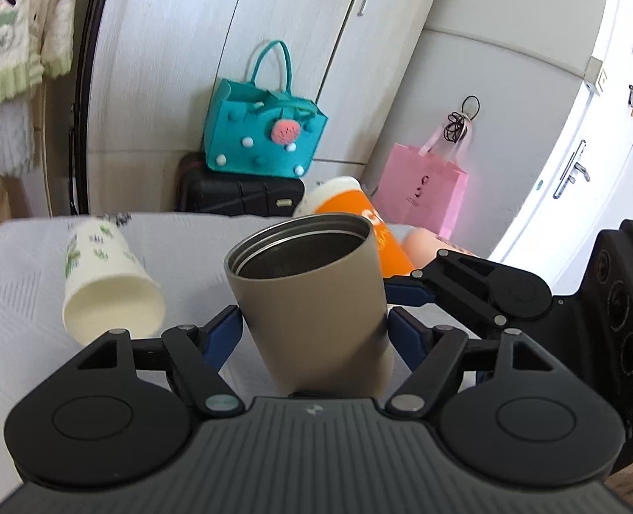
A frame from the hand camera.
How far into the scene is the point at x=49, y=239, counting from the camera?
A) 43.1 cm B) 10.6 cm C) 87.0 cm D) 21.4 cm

D

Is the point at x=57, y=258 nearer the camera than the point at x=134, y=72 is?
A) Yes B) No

A

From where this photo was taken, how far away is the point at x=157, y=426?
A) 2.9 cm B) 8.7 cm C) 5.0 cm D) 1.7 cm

C

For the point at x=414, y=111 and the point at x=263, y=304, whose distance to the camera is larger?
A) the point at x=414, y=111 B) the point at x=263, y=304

A

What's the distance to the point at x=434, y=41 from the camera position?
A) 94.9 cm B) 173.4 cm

A

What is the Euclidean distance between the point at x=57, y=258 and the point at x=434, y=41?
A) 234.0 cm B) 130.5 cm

B

